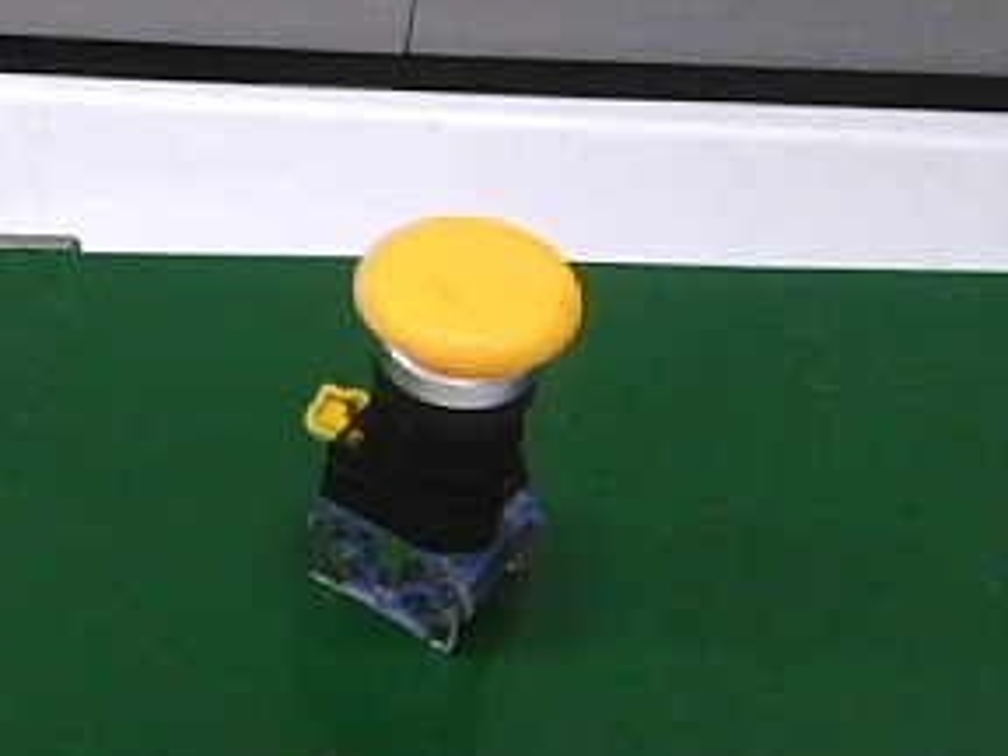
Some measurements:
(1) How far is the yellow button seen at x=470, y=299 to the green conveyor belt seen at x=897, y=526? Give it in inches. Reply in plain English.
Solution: The estimated distance from the green conveyor belt seen at x=897, y=526 to the yellow button seen at x=470, y=299 is 5.1 inches.
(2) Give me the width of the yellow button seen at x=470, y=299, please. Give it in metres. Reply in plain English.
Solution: The width across the yellow button seen at x=470, y=299 works out to 0.037 metres.
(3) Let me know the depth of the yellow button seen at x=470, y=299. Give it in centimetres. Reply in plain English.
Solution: The yellow button seen at x=470, y=299 sits 28.0 centimetres from the camera.
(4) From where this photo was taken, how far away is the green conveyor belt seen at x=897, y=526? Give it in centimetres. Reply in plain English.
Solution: The green conveyor belt seen at x=897, y=526 has a depth from the camera of 35.7 centimetres.
